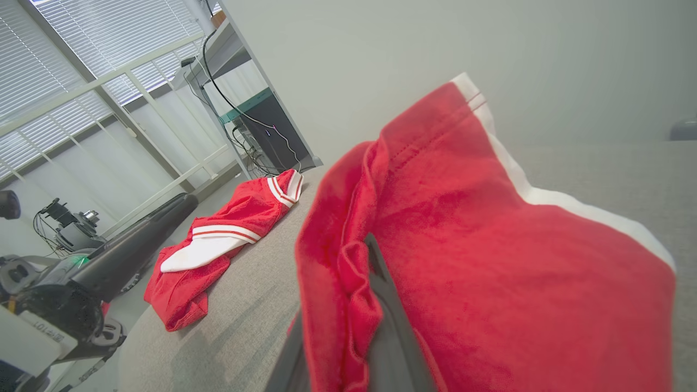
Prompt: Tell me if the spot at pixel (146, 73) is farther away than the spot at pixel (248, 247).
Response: yes

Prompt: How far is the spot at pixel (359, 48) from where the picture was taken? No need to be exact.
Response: about 0.6 meters

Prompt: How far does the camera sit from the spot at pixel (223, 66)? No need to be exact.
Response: about 1.2 meters

